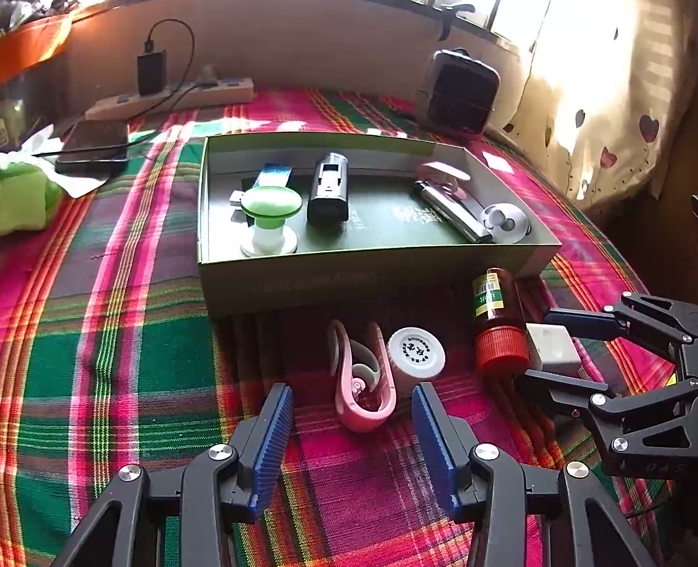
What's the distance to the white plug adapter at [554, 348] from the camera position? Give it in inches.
5.9 inches

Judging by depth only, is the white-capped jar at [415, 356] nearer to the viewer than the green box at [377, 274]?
yep

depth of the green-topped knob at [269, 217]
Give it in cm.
15.3 centimeters

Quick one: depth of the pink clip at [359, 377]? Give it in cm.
12.7 centimeters

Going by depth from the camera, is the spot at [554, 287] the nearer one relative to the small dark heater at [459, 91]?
yep

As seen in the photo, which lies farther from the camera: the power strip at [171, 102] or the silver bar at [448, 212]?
the power strip

